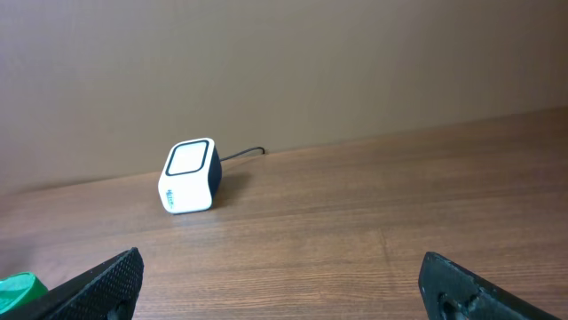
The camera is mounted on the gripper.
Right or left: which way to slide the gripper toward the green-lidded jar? Left for the green-lidded jar.
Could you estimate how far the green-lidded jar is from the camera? Roughly 28.4 cm from the viewpoint.
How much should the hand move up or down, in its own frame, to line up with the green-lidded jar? I'd say 16.3 cm down.
